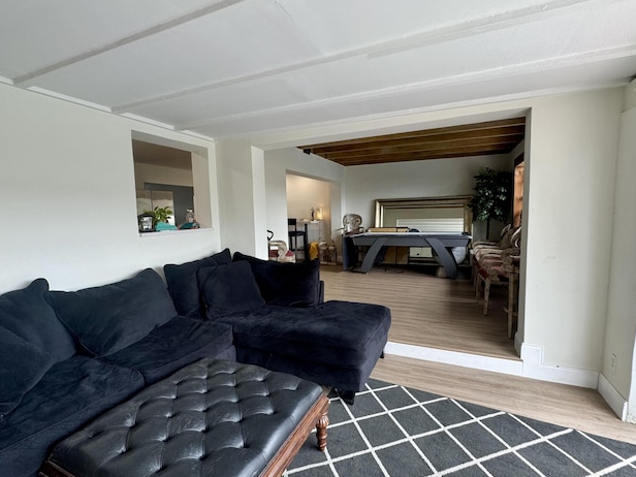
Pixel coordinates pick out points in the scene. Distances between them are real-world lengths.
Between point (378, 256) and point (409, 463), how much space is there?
16.4 feet

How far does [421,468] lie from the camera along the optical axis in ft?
4.95

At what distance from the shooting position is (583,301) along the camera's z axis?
2.17m

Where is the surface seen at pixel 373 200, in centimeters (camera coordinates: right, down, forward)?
(125, -85, 692)

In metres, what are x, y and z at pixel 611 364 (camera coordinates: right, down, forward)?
(1.95, 0.84, 2.01)

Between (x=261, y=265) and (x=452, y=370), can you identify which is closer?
(x=452, y=370)

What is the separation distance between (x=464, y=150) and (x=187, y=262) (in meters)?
4.99

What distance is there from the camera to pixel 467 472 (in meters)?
1.48

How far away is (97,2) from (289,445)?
193 cm

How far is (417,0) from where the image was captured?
120 cm

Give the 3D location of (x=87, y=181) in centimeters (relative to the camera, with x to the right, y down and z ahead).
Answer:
(-173, -43, 228)

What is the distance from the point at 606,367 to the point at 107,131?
13.3ft

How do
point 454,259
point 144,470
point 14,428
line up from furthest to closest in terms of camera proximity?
point 454,259
point 14,428
point 144,470

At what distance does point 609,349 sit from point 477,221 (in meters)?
4.37

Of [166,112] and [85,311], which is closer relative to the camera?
[85,311]

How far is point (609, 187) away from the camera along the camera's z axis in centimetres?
205

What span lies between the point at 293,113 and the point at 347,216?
4707mm

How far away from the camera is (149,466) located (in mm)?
1064

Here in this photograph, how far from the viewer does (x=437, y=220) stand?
6431mm

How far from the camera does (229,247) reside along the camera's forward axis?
11.6 feet

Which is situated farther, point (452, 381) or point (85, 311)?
point (452, 381)

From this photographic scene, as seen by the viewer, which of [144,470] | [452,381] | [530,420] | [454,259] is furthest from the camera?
[454,259]

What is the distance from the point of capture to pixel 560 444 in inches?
64.9
